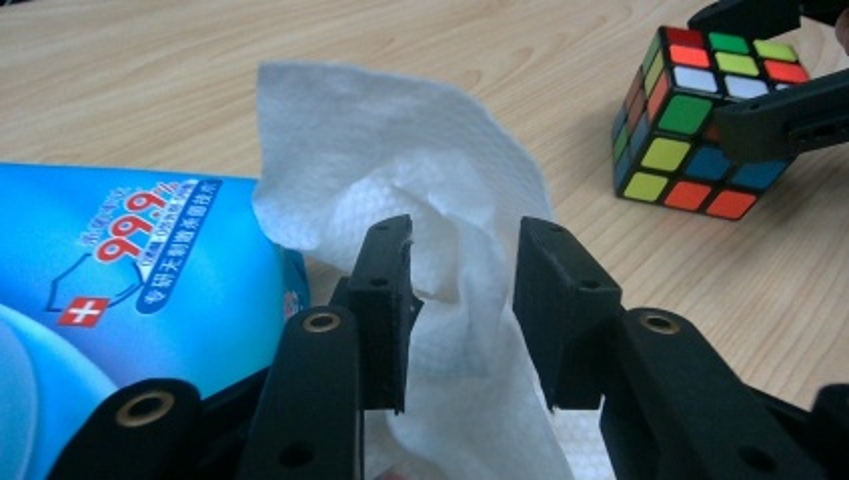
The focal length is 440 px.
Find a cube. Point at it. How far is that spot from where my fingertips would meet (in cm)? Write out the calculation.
Where the fingertips would meet: at (463, 265), depth ≈ 11.2 cm
Cube: at (701, 121), depth ≈ 16.4 cm
Forward = object depth - fingertip depth = 16.4 - 11.2 = 5.2 cm
Right of the fingertips ≈ 9.6 cm
Down from the fingertips ≈ -5.2 cm
Total distance = √(forward² + right² + down²) = √(5.2² + 9.6² + (-5.2)²) = 12.1 cm
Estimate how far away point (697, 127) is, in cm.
16.6
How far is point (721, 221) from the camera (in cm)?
19.5
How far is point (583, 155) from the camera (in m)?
0.22
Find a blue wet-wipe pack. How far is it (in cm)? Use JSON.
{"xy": [111, 291], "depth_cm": 8.7}
